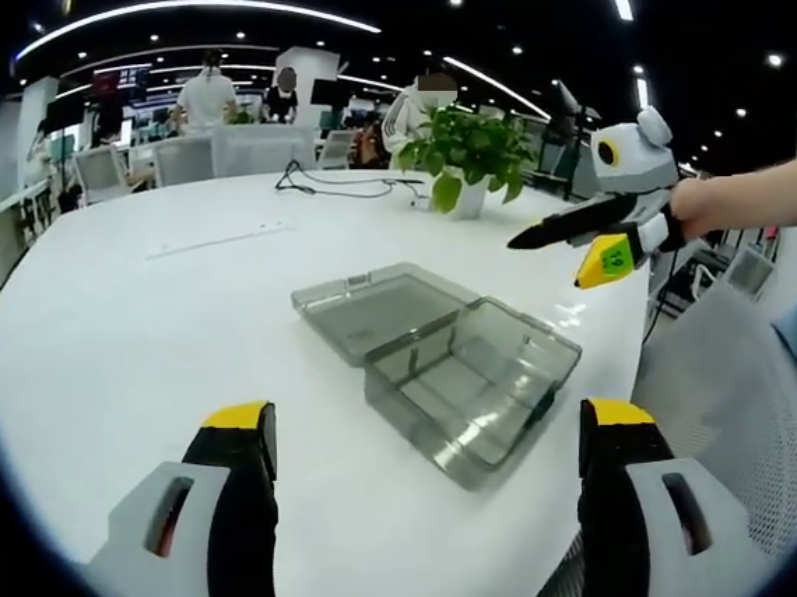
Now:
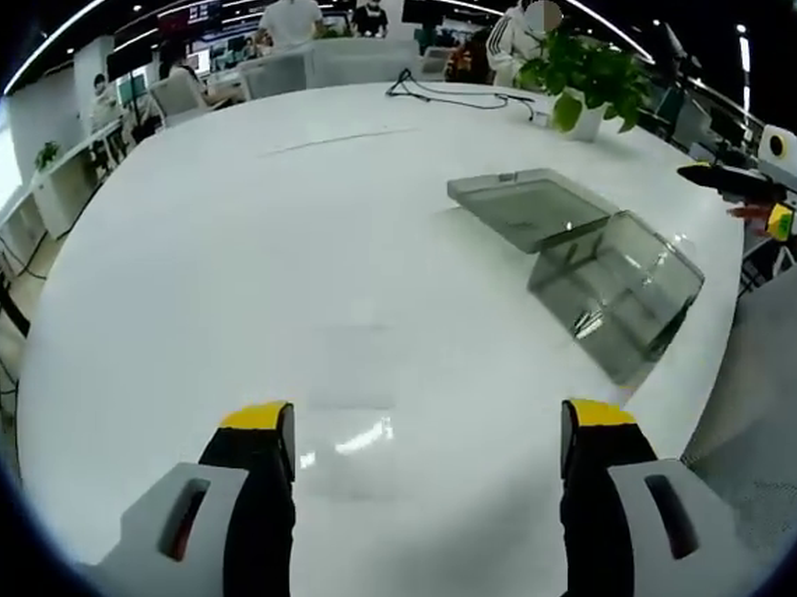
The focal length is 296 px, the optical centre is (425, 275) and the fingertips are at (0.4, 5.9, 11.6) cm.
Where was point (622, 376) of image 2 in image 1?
[477, 480]
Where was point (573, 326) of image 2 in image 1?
[416, 436]
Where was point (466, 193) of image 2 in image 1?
[310, 304]
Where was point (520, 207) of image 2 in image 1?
[368, 312]
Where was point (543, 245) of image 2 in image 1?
[369, 358]
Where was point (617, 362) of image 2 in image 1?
[471, 466]
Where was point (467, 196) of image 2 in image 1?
[311, 307]
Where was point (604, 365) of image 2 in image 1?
[454, 473]
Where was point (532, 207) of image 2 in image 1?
[381, 310]
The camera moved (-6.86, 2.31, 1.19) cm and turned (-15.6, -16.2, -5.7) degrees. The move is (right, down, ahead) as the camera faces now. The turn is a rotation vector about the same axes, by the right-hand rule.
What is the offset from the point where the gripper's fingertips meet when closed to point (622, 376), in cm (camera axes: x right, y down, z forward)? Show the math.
Same point in image 1: (477, 480)
Lens distortion: too large to triangulate
Depth by eye ~ 16.4 cm
Right of the camera ~ 13.8 cm
Down from the camera ~ 7.1 cm
From the fingertips = (right, down, depth) - fingertips = (13.8, 7.1, 16.4) - (0.4, 5.9, 11.6) = (13.4, 1.2, 4.8) cm
Between the fingers? no
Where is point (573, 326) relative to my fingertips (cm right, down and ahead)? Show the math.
Same point in image 1: (416, 436)
Lens distortion: too large to triangulate
Depth by eye ~ 19.2 cm
Right of the camera ~ 10.7 cm
Down from the camera ~ 3.7 cm
From the fingertips = (right, down, depth) - fingertips = (10.7, 3.7, 19.2) - (0.4, 5.9, 11.6) = (10.3, -2.2, 7.6) cm
Between the fingers? no
